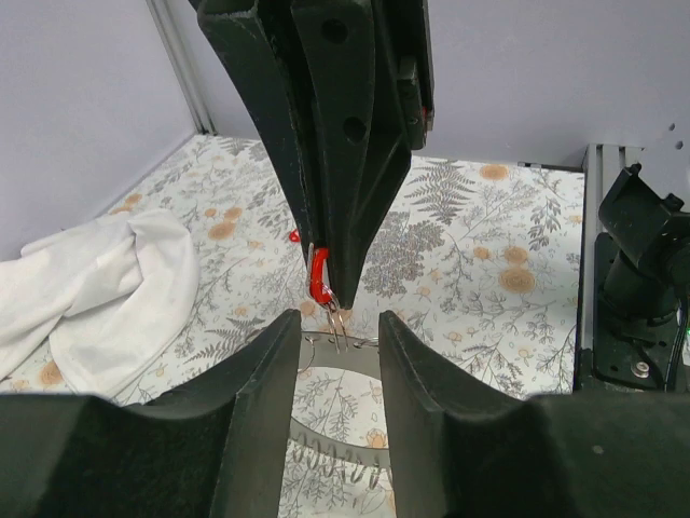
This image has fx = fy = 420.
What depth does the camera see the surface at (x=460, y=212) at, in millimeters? 570 millimetres
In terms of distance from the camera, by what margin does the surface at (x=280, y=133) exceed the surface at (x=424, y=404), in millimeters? 78 millimetres
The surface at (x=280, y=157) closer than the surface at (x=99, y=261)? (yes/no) yes
